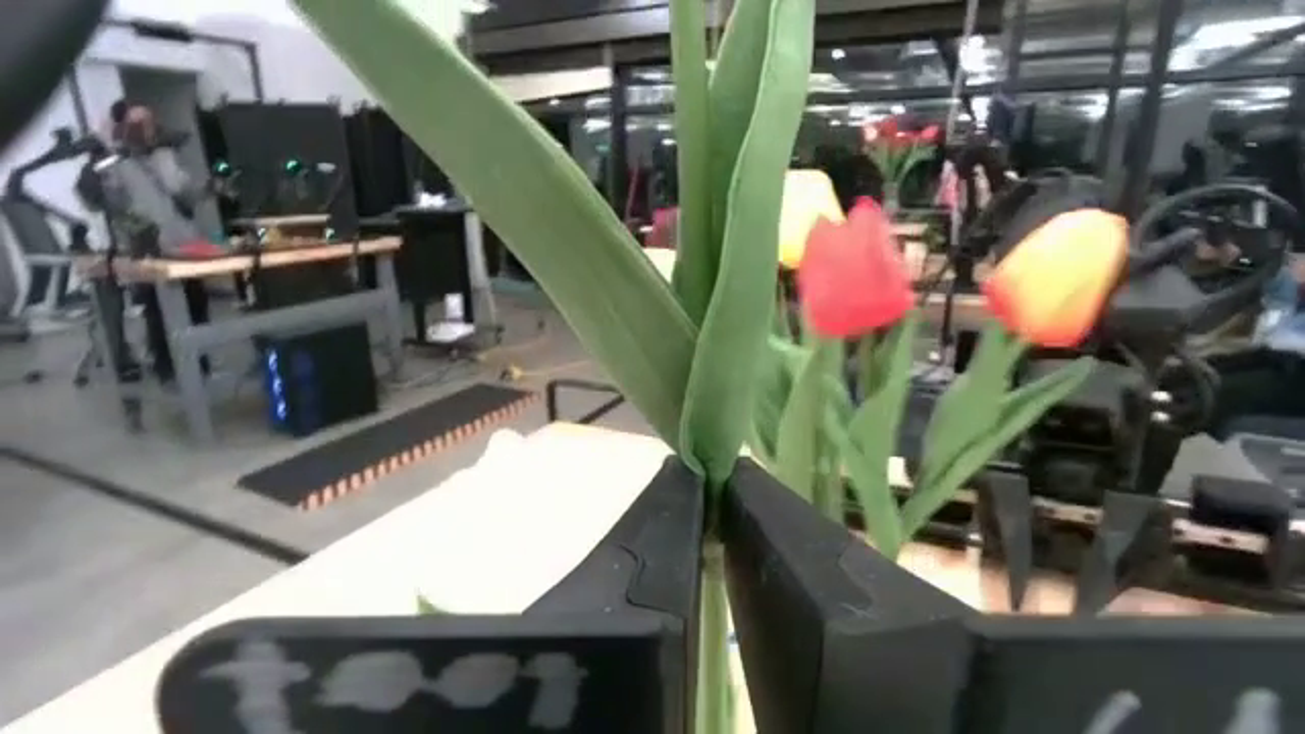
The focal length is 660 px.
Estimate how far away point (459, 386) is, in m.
3.688
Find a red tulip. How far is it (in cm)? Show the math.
Position in the image: (853, 278)
Endpoints: (830, 223), (870, 331)
Span in pixels = sqrt((870 - 830)**2 + (331 - 223)**2) = 115 px
Actual span ~ 3.9 cm
Depth = focal length * actual span / span in pixels = 660 * 3.9 / 115 = 22.4 cm
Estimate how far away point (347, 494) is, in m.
2.492
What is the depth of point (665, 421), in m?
0.106
